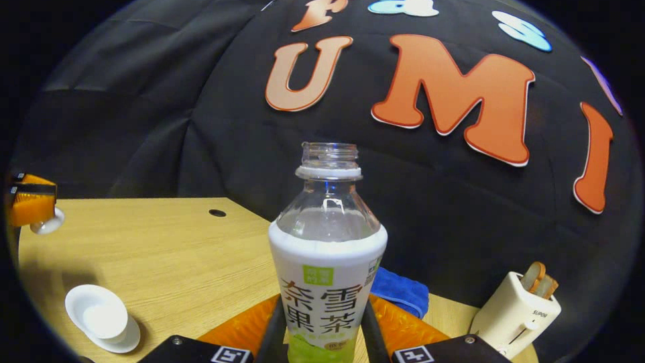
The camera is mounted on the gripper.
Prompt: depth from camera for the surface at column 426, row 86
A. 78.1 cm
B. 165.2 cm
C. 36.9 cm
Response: C.

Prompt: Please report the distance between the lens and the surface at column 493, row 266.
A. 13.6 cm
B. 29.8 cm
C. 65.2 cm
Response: B.

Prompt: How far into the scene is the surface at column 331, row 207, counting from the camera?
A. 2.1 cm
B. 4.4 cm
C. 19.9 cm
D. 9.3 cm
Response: D.

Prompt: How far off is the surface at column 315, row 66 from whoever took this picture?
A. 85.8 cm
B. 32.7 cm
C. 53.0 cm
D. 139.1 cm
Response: C.

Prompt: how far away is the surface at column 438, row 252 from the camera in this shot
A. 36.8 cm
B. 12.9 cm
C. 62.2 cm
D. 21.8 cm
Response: A.

